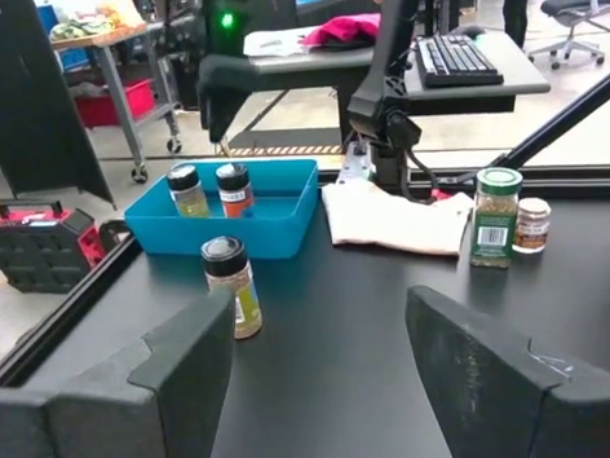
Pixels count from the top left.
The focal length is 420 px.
1. distance left right from fingers to the green-lidded spice jar at pixel (500,180)?
Right by 21.9 centimeters
2. please estimate depth for the lid at pixel (221,250)
About 40.4 centimeters
3. how far is the green-lidded spice jar at pixel (500,180) in front of gripper along the direction its pointing
About 34.0 centimeters
4. By how much, and which way, is the lid at pixel (221,250) off to the side of the gripper?
Left by 7.1 centimeters
